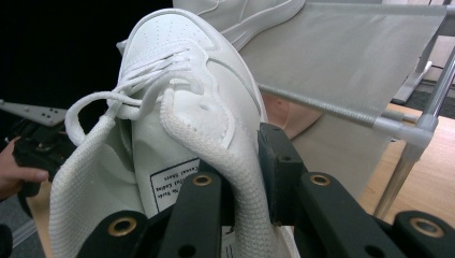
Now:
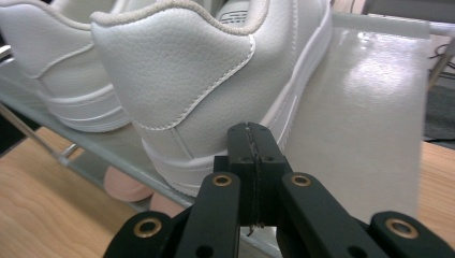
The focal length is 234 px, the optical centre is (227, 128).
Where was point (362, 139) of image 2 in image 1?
[371, 65]
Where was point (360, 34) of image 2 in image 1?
[387, 16]
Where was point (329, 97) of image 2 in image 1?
[354, 48]
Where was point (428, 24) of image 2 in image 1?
[445, 5]
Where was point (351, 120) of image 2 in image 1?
[366, 58]
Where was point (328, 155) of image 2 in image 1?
[346, 71]
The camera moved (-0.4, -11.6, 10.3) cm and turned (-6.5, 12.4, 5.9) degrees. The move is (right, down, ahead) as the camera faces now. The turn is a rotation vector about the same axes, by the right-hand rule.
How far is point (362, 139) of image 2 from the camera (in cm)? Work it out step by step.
In image 1: (371, 65)
Lens distortion: small
Corrected for the turn = (371, 65) rotated by (6.5, -12.4, -5.9) degrees = (305, 32)
Parallax in y = 32 - 139 = -107 px
Pixels from centre = 32 - 128 = -96 px
Depth = (focal length * move down - pixels from centre * move ahead) / parallax = (234 * (-11.6) - (-96) * 10.3) / (-107) = (-2714.4 - (-988.8)) / (-107) = -1725.6 / (-107) = 16.1 cm
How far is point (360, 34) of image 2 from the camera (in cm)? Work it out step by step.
In image 1: (387, 16)
Lens distortion: small
Corrected for the turn = (387, 16) rotated by (6.5, -12.4, -5.9) degrees = (316, -17)
Parallax in y = -17 - 34 = -51 px
Pixels from centre = -17 - 128 = -145 px
Depth = (focal length * move down - pixels from centre * move ahead) / parallax = (234 * (-11.6) - (-145) * 10.3) / (-51) = (-2714.4 - (-1493.5)) / (-51) = -1220.9 / (-51) = 23.9 cm
